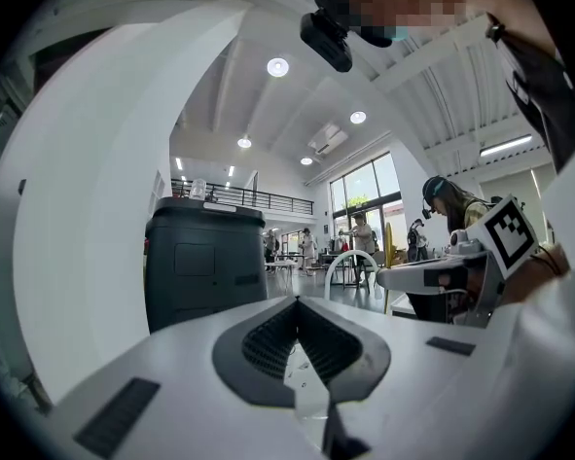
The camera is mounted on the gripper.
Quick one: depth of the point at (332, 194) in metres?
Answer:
I'd say 6.47m.
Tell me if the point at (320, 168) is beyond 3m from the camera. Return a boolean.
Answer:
true
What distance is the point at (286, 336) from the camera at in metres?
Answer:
About 0.09m.
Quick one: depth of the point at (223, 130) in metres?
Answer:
4.67m or so.
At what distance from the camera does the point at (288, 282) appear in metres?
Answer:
3.67m from the camera.
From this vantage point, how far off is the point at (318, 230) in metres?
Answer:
Looks like 6.57m.
